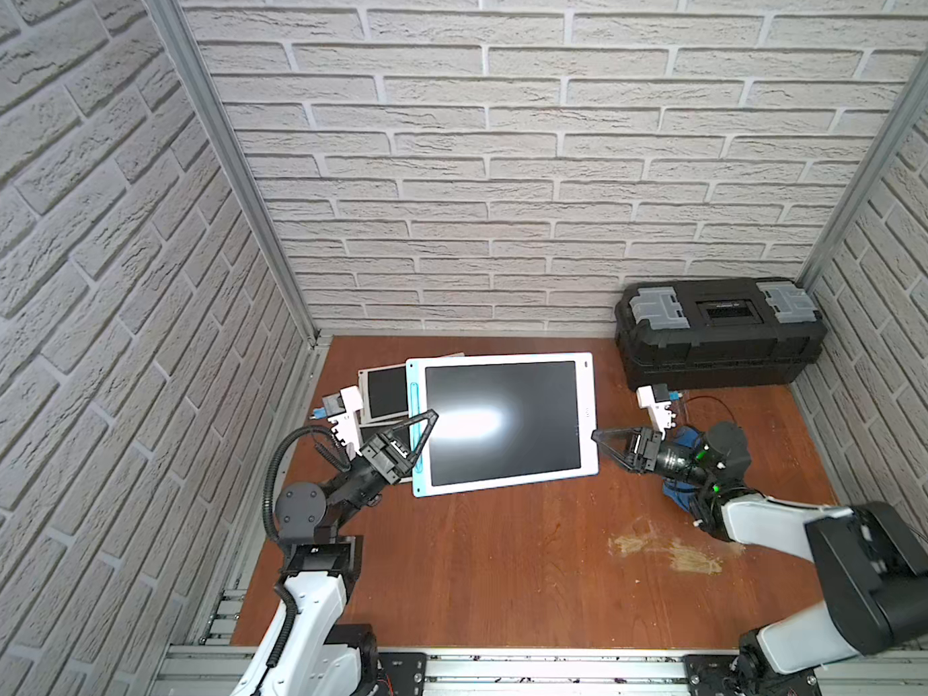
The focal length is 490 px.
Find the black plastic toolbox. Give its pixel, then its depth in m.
(672, 335), 0.994 m
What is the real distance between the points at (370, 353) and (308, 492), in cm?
69.3
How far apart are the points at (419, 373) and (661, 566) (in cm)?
55.7
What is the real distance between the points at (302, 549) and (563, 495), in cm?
50.1
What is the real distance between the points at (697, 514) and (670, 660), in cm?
26.7
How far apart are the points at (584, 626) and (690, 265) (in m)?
0.80
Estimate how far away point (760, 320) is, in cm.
101.8
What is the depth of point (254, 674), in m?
0.46
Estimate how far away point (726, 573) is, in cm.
86.7
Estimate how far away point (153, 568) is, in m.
0.74
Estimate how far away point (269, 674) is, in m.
0.46
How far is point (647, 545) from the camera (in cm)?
89.5
